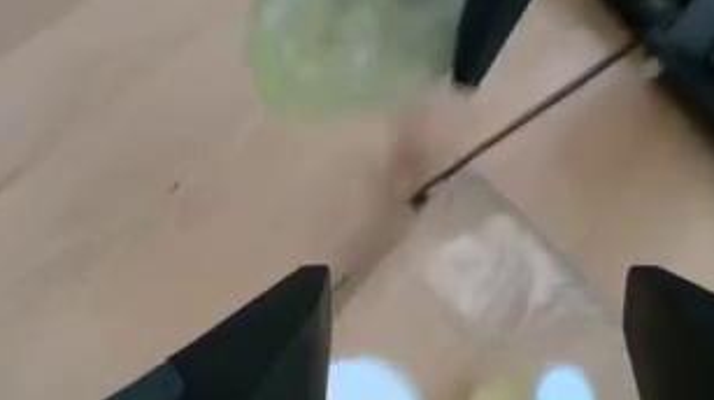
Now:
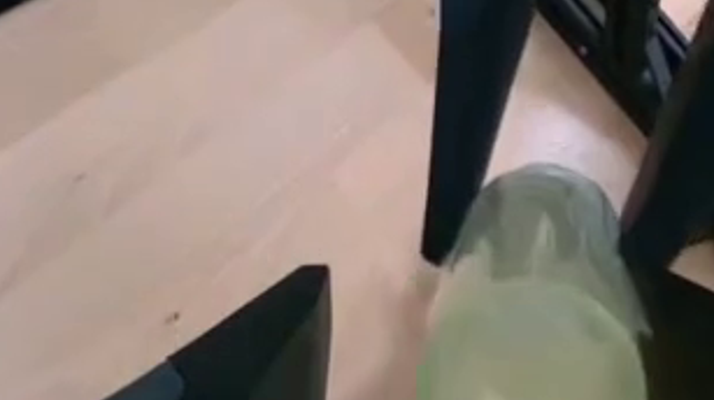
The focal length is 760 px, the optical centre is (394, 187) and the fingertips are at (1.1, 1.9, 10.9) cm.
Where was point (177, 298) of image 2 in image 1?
[177, 173]
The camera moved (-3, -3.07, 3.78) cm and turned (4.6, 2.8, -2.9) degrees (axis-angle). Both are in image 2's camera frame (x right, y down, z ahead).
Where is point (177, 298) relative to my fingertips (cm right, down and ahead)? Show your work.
Same point in image 1: (177, 173)
Lens distortion: small
Without the rotation = (177, 173) rotated by (-4.6, -2.8, 2.9) degrees = (135, 222)
Shift in y = 222 - 298 = -76 px
Pixels from centre = 222 - 187 = 35 px
Depth = (focal length · move down - pixels from centre · move ahead) / shift = (760 · (-3.07) - 35 · 3.78) / (-76) = (-2333.2 - 132.3) / (-76) = -2465.5 / (-76) = 32.4 cm
Right of the camera = (x - centre x) · depth / focal length = (177 - 394) · 32.4 / 760 = -9.3 cm
Down from the camera = (y - centre y) · depth / focal length = (298 - 187) · 32.4 / 760 = 4.7 cm
Offset = (right, down, depth) - fingertips = (-9.3, 4.7, 32.4) - (1.1, 1.9, 10.9) = (-10.4, 2.8, 21.5) cm
Would closing now pinch that exact spot? no
